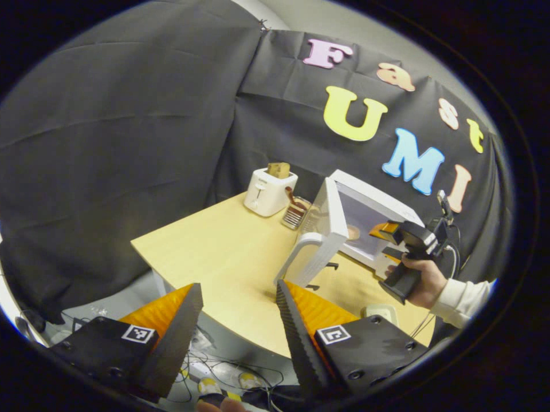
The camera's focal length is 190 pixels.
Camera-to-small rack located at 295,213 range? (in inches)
27.3 inches
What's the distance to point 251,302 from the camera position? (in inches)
14.4 inches
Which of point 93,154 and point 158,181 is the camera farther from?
point 158,181
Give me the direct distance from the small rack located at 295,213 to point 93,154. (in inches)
32.5 inches
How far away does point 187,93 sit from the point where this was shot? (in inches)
24.7 inches
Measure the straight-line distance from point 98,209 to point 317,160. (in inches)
44.1 inches
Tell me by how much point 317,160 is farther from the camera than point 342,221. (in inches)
26.4 inches
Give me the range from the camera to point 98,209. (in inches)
19.2 inches
